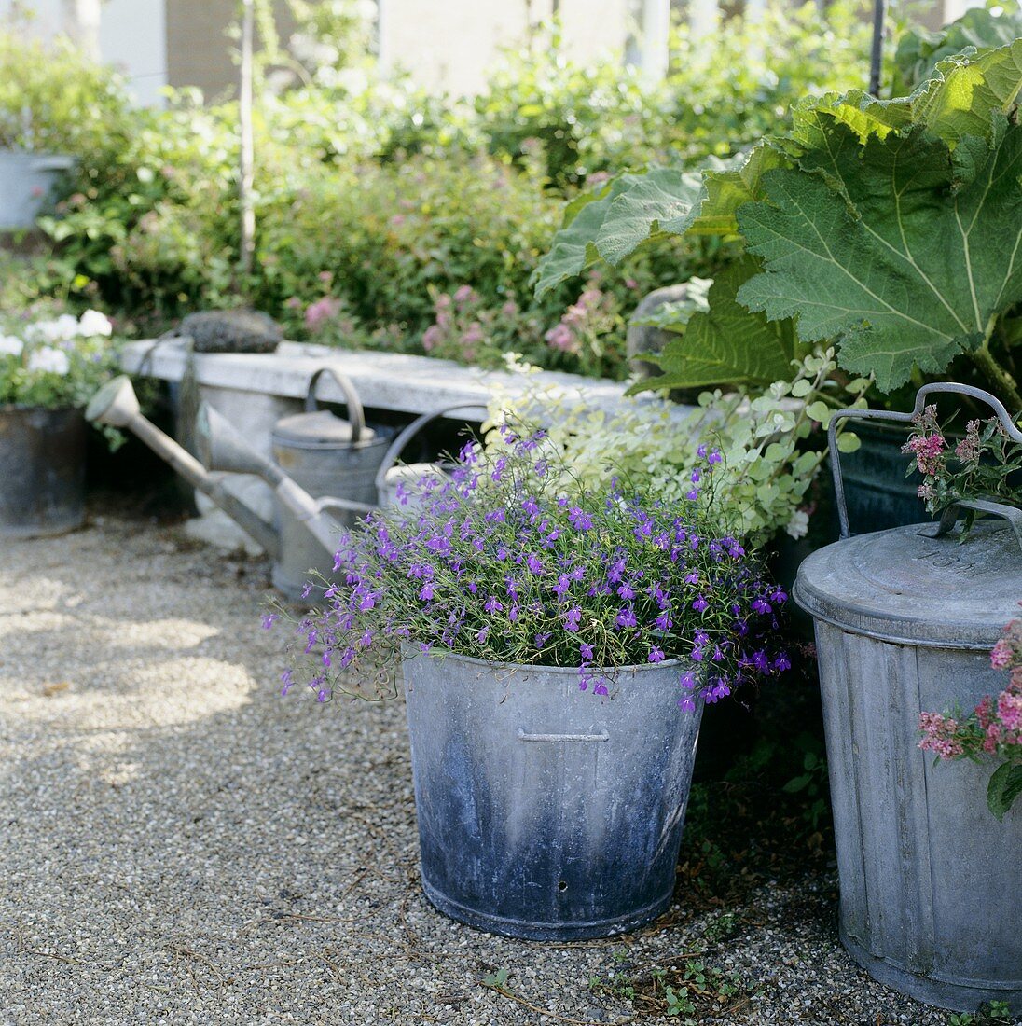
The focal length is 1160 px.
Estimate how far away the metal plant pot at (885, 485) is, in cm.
245.9
